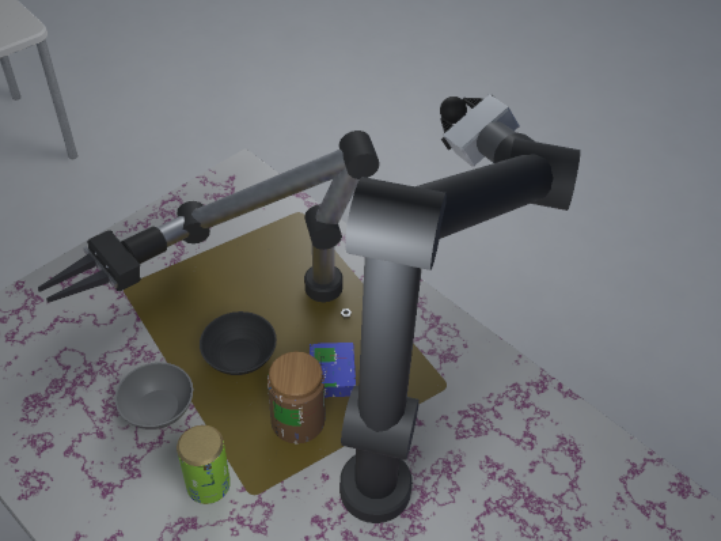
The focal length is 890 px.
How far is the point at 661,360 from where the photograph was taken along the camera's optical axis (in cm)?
234.9

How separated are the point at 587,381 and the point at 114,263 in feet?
4.302

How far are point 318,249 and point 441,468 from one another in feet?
1.372

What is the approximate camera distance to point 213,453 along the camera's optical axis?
4.156ft

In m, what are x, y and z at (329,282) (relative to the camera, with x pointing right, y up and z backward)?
(-0.055, -0.020, -1.590)

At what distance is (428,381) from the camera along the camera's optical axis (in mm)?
1502

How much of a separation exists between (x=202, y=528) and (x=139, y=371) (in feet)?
0.931

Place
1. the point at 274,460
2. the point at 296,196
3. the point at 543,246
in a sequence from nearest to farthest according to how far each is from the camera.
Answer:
the point at 274,460
the point at 296,196
the point at 543,246

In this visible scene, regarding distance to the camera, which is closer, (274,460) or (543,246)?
(274,460)

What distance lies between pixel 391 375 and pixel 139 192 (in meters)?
1.819

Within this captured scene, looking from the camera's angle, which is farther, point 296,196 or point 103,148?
point 103,148

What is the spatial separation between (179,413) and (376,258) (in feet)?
1.967

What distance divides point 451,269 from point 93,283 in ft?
4.150

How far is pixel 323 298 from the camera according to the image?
1.597 metres

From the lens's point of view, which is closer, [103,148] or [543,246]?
[543,246]

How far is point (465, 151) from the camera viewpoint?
4.246ft

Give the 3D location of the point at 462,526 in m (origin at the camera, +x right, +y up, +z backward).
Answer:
(0.152, -0.382, -1.331)

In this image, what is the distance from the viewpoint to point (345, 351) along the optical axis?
1.500m

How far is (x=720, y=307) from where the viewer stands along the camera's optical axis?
2474 millimetres

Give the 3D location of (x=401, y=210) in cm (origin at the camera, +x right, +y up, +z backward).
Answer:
(4.1, 6.1, -90.0)

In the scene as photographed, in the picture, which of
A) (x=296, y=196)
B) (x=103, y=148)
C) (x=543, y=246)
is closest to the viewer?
(x=296, y=196)

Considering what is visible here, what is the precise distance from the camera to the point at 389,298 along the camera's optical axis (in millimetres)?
980

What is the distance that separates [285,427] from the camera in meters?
1.381
